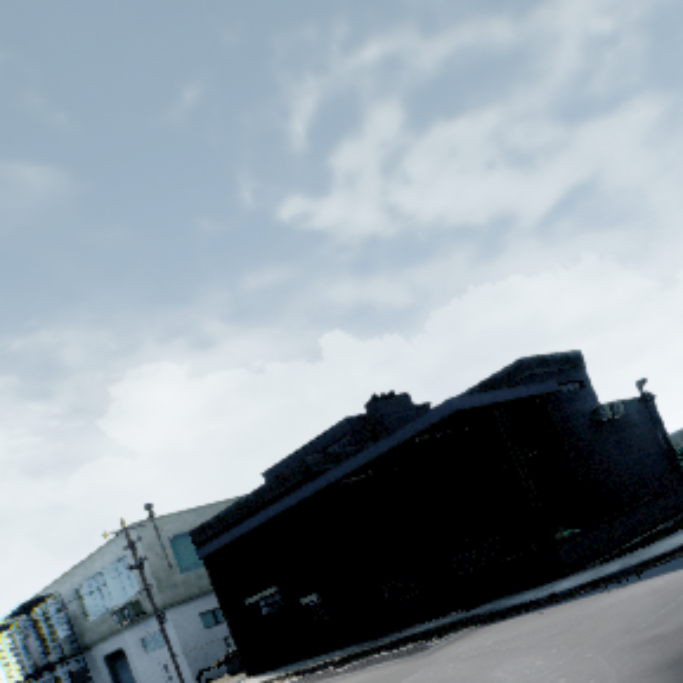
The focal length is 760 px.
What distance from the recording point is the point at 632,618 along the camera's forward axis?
11.4 meters

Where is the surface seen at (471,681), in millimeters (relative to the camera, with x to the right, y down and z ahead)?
(2143, 5749, 11752)

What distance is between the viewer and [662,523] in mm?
24463

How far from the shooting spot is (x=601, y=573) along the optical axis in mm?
17693

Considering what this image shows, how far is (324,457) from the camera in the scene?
28.8 meters

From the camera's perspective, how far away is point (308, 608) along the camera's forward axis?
2933 cm

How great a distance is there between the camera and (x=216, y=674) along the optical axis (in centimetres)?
4205

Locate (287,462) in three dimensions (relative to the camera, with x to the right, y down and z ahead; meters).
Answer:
(-2.37, 5.72, 34.83)

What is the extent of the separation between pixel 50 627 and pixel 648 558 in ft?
165

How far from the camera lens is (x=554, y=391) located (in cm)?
2438

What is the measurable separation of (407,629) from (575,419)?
9.46 m

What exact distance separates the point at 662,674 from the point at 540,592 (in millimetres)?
12173

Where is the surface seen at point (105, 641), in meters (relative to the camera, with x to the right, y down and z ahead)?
(-15.14, 19.67, 49.02)

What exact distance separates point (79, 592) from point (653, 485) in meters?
39.2

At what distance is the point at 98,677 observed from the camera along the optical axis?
50.6m

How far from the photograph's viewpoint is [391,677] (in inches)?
638
